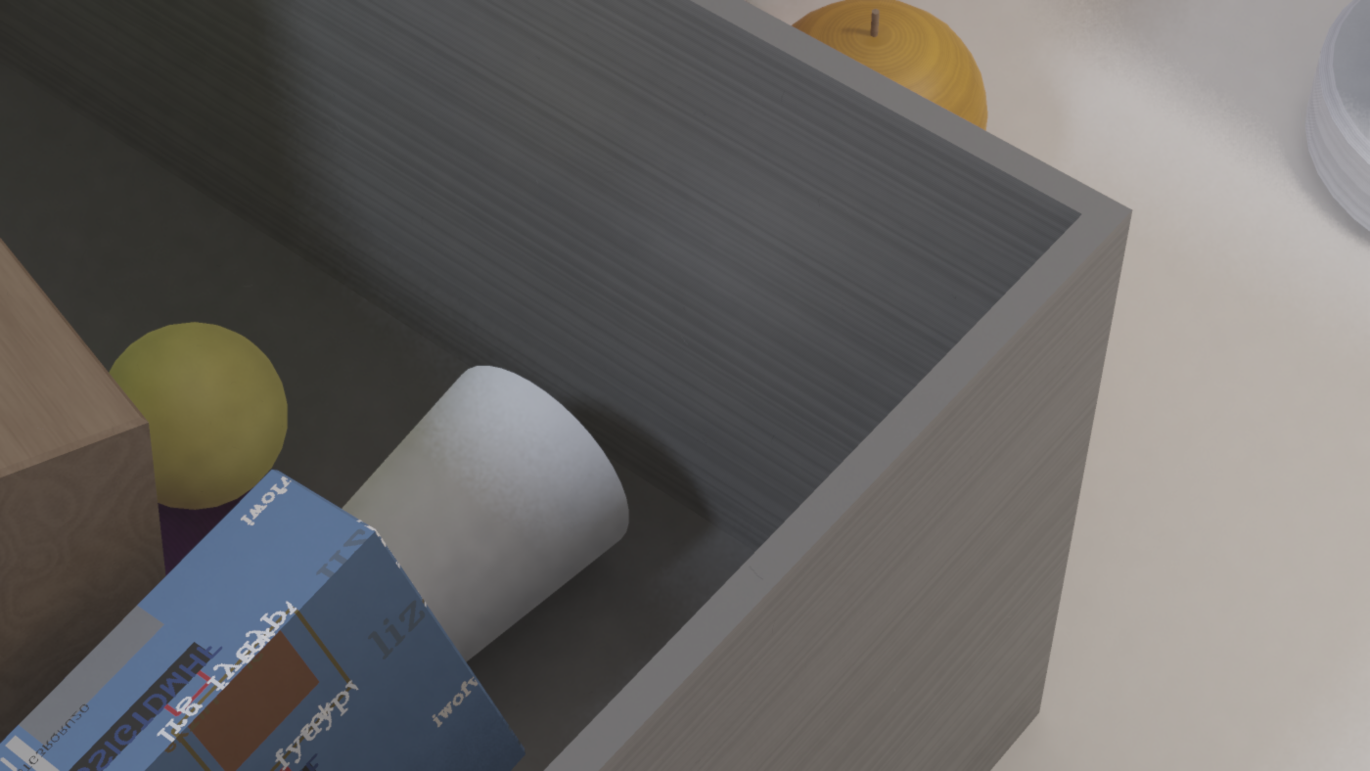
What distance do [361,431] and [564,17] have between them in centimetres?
20.1

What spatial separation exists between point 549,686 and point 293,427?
5.21 inches

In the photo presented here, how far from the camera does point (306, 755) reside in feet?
1.834

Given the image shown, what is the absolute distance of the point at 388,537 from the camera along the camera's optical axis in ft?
2.390

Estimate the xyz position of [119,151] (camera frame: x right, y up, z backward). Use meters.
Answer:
(-0.202, 0.084, -0.915)

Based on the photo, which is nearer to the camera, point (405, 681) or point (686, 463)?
point (405, 681)

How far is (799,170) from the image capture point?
659 mm

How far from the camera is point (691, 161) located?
2.258 feet

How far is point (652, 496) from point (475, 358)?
0.259 ft

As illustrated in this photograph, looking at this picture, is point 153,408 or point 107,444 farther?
point 153,408

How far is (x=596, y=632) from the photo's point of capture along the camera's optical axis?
78.3cm

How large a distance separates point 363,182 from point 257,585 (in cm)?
28.8

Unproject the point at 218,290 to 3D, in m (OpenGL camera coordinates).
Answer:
(-0.159, 0.032, -0.873)

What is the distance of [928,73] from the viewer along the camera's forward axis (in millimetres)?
841

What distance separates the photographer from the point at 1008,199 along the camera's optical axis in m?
0.610

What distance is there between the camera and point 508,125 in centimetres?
73.8

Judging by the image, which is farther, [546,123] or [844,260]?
[546,123]
